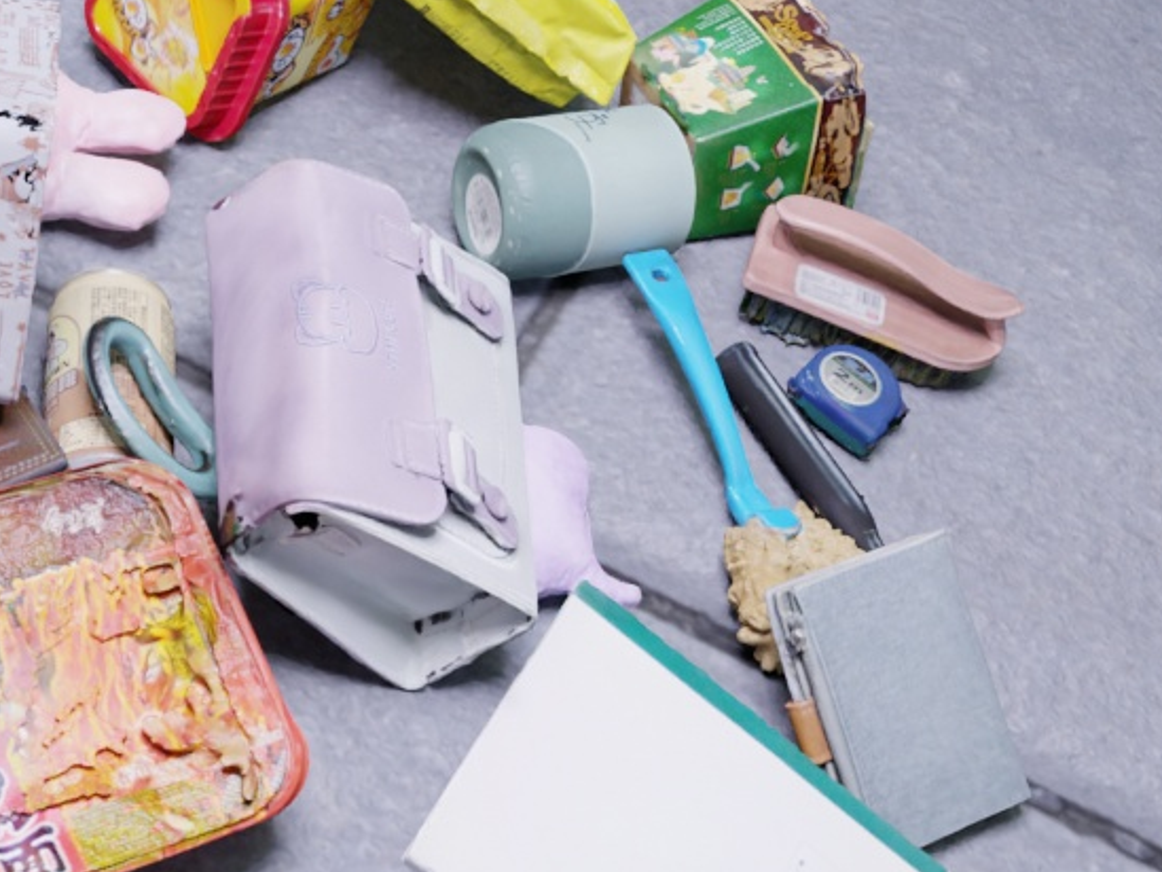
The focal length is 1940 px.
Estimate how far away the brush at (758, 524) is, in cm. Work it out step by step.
Edge pixels: (649, 249), (780, 672)
Actual size across the view ≈ 21.7 cm
Apparent size = √((780 − 649)² + (672 − 249)²) = 443 px
Distance from the camera = focal length × actual size ÷ apparent size = 1940 × 21.7 ÷ 443 = 95.0 cm
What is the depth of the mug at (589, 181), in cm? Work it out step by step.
Edge pixels: (452, 209), (696, 178)
Actual size across the view ≈ 13.0 cm
Apparent size = √((696 − 452)² + (209 − 178)²) = 246 px
Distance from the camera = focal length × actual size ÷ apparent size = 1940 × 13.0 ÷ 246 = 102.5 cm
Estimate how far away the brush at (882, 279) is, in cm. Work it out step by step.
Edge pixels: (750, 250), (1004, 340)
Actual size across the view ≈ 14.3 cm
Apparent size = √((1004 − 750)² + (340 − 250)²) = 269 px
Distance from the camera = focal length × actual size ÷ apparent size = 1940 × 14.3 ÷ 269 = 103.1 cm
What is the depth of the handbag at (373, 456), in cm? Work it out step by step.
Edge pixels: (346, 169), (390, 683)
Actual size across the view ≈ 22.6 cm
Apparent size = √((390 − 346)² + (683 − 169)²) = 516 px
Distance from the camera = focal length × actual size ÷ apparent size = 1940 × 22.6 ÷ 516 = 85.0 cm
